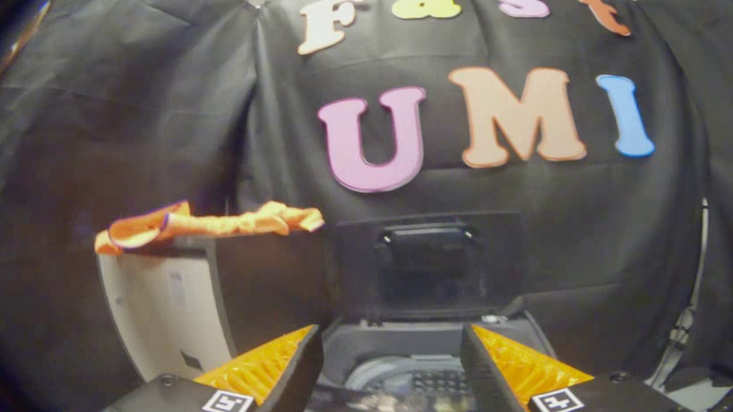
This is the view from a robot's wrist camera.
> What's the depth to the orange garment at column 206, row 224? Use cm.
32.7 cm
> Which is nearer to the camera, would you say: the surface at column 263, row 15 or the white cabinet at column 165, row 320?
The white cabinet at column 165, row 320
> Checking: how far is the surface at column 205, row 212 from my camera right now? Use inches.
29.2 in
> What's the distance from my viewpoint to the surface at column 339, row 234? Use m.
0.561 m
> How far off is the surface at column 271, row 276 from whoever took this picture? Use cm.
34.8 cm
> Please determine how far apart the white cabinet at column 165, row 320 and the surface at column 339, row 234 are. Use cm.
36.7 cm
